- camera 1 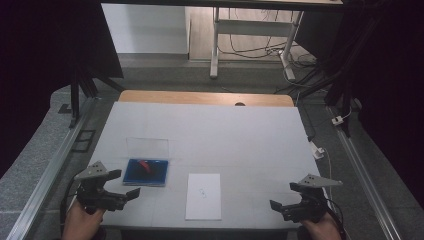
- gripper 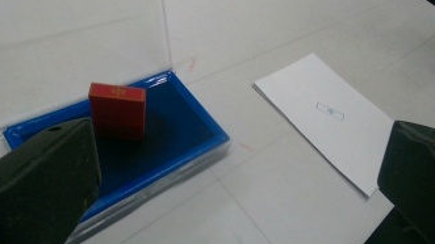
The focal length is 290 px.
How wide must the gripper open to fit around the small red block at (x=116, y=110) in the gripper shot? about 3 cm
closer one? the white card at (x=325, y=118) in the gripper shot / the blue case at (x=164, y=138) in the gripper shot the blue case
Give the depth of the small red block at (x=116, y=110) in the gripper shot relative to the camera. about 18 cm
